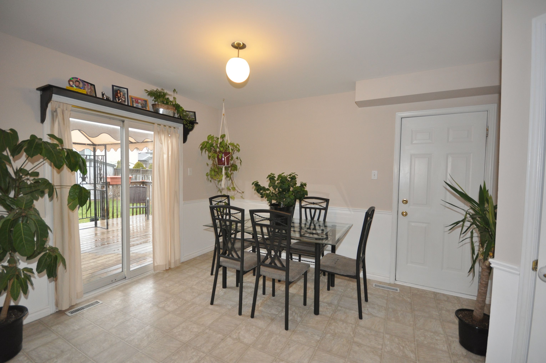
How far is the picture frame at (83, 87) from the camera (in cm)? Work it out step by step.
Edge pixels: (68, 82), (95, 89)
True span: about 29.3 cm
Span in pixels = sqrt((95 - 68)^2 + (89 - 82)^2) = 28 px
Focal length: about 250 px
Distance from the camera = focal length * true span / span in pixels = 250 * 29.3 / 28 = 261.6 cm
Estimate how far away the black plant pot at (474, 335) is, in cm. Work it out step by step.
Edge pixels: (472, 309), (472, 352)
True span: about 32.8 cm
Span in pixels = 352 - 309 = 43 px
Distance from the camera = focal length * true span / span in pixels = 250 * 32.8 / 43 = 190.7 cm
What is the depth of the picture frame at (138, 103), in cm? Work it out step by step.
Edge pixels: (129, 95), (149, 109)
True span: about 30.3 cm
Span in pixels = sqrt((149 - 129)^2 + (109 - 95)^2) = 24 px
Distance from the camera = focal length * true span / span in pixels = 250 * 30.3 / 24 = 315.6 cm
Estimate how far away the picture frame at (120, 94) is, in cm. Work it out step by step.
Edge pixels: (111, 84), (129, 104)
True span: about 30.2 cm
Span in pixels = sqrt((129 - 111)^2 + (104 - 84)^2) = 27 px
Distance from the camera = focal length * true span / span in pixels = 250 * 30.2 / 27 = 279.6 cm
